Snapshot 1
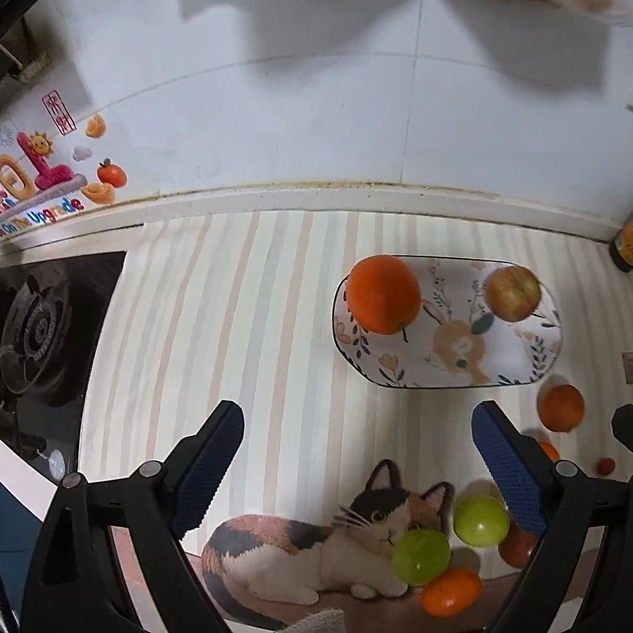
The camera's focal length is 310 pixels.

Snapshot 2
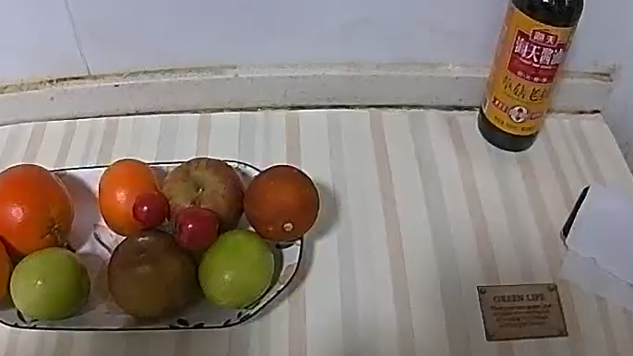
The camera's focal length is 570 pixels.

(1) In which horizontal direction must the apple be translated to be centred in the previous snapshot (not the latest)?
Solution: left
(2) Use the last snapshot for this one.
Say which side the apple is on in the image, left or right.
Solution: left
